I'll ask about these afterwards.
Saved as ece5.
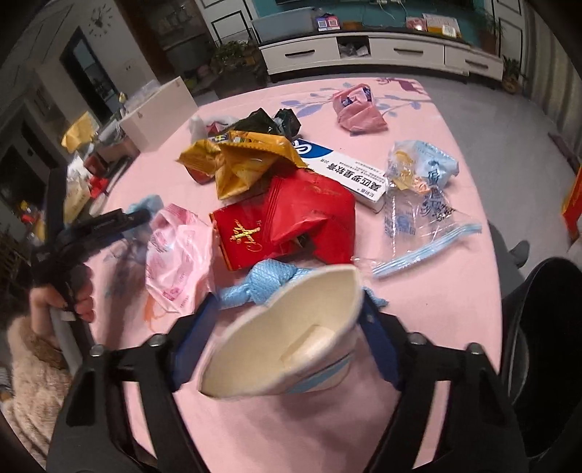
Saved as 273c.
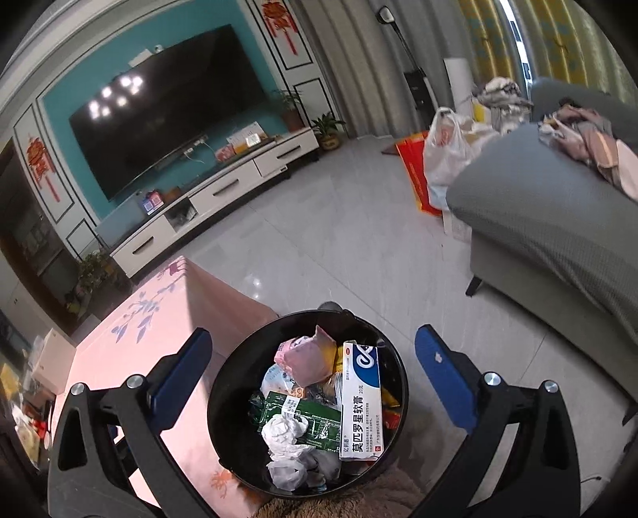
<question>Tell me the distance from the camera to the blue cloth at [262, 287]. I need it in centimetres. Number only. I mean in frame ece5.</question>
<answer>16.4</answer>
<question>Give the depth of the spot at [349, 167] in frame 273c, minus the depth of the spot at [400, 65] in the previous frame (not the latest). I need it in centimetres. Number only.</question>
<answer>61.3</answer>
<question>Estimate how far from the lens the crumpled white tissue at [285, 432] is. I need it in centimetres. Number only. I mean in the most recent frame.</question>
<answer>18.0</answer>
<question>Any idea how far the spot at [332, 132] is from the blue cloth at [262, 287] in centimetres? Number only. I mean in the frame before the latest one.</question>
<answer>23.3</answer>
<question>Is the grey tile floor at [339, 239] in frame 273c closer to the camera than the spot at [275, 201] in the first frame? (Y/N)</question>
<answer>N.</answer>
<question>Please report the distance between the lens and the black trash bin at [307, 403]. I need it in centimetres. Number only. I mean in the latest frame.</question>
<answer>21.6</answer>
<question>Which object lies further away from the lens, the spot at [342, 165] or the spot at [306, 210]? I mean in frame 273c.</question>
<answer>spot at [342, 165]</answer>
